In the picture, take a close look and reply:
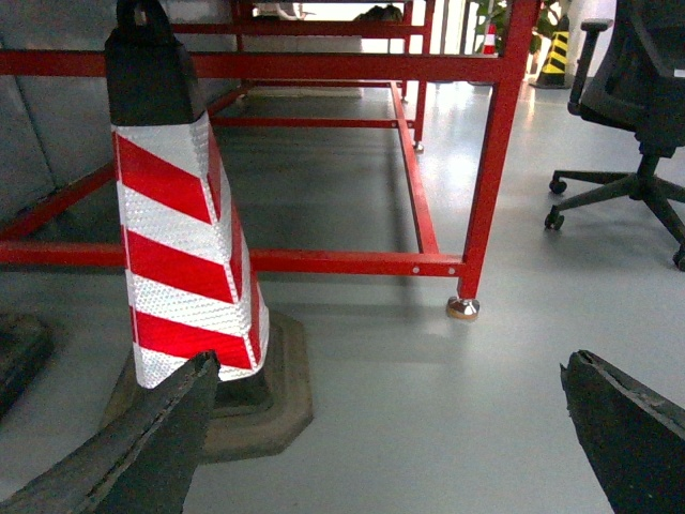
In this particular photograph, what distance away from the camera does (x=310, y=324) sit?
40.18 inches

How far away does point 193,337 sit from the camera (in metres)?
0.682

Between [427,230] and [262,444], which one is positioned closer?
[262,444]

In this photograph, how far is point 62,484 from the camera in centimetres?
6.2

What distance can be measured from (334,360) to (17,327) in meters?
0.670

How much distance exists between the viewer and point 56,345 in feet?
3.138

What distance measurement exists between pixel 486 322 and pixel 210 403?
1011 mm

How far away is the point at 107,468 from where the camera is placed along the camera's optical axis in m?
0.064

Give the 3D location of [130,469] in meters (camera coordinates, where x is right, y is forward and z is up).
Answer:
(-0.034, 0.066, -0.031)

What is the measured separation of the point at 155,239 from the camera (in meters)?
0.610

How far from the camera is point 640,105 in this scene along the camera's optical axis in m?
1.185

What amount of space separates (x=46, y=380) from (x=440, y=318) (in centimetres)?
85.6

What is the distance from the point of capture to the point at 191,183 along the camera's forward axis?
0.586 m

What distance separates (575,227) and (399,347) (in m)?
0.925

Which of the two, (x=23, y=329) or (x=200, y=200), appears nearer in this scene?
(x=200, y=200)

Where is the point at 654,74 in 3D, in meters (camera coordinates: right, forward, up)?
(0.798, 1.109, 0.506)

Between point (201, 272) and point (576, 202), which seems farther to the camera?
point (576, 202)

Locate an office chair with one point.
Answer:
[642, 119]
